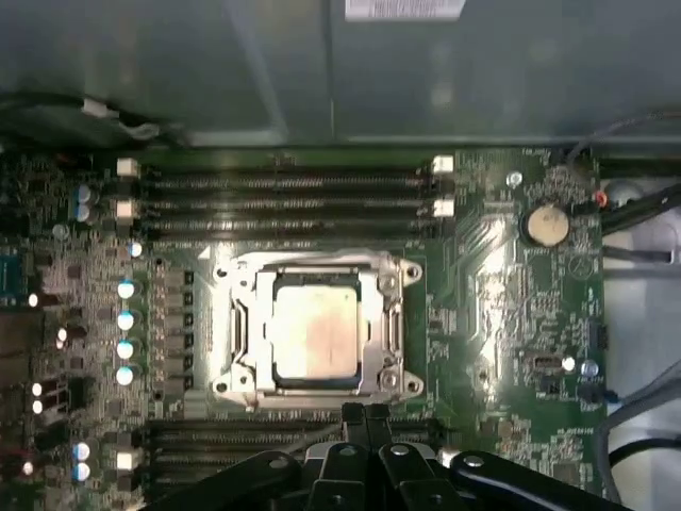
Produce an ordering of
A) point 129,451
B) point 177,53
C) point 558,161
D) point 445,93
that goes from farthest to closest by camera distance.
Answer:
point 558,161 > point 129,451 > point 445,93 > point 177,53

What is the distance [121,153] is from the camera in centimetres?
21.2

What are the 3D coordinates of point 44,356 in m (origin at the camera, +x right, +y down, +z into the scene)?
(-0.146, 0.048, 0.207)

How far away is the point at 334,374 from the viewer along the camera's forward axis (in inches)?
7.86

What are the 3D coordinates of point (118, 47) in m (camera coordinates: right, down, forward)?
(-0.068, -0.066, 0.130)

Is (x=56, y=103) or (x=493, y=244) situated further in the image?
(x=493, y=244)

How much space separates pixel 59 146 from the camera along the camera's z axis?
206 mm

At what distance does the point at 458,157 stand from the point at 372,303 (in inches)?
3.37

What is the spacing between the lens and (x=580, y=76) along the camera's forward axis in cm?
14.4

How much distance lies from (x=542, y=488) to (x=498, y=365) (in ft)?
0.377

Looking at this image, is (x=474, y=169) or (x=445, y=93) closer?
(x=445, y=93)

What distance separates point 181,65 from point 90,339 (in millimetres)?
143

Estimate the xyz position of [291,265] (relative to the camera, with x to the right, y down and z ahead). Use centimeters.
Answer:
(-2.3, 0.3, 20.6)

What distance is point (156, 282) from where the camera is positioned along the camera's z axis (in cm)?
20.9

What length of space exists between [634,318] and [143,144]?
0.269 metres

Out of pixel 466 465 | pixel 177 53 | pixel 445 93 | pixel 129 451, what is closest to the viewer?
pixel 466 465

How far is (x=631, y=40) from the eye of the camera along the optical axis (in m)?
0.122

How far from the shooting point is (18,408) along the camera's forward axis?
0.661 feet

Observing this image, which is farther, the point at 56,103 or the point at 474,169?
the point at 474,169

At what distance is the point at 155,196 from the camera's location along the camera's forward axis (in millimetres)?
206

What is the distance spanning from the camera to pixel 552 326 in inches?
8.21

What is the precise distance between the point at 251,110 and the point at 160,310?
107 mm

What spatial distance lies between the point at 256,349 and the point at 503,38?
159mm
